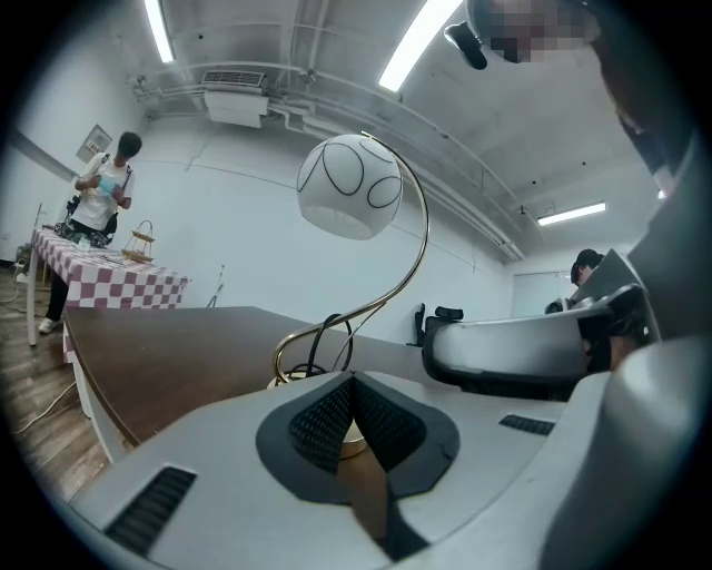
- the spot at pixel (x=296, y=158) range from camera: 1.88 m
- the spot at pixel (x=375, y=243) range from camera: 2.19 m
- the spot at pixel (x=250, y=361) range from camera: 0.28 m
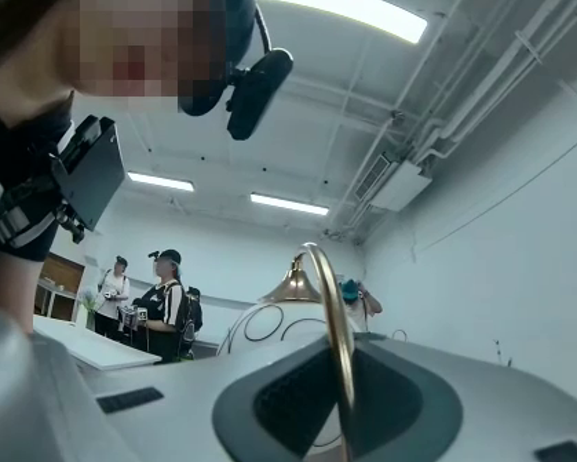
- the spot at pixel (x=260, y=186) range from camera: 3.72 m
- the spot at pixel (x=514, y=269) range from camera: 1.02 m
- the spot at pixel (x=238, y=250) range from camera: 4.17 m
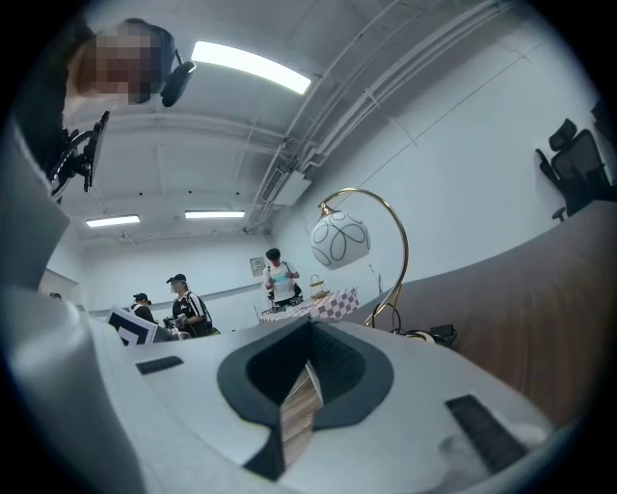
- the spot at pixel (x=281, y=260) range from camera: 4.40 m
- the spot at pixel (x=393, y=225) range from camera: 1.81 m
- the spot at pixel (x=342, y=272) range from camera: 2.62 m
